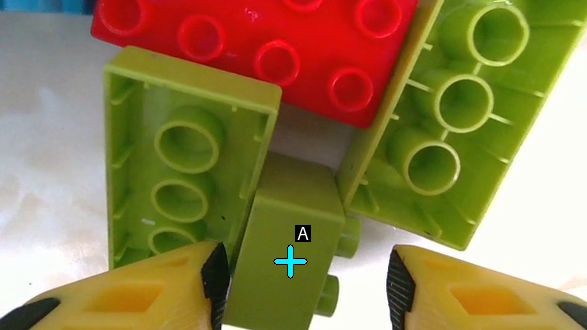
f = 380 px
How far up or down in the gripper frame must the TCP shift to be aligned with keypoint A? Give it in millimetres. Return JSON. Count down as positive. {"down_mm": -10}
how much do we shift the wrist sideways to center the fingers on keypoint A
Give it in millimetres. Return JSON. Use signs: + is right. {"right_mm": -4}
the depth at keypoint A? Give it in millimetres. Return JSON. {"value_mm": 80}
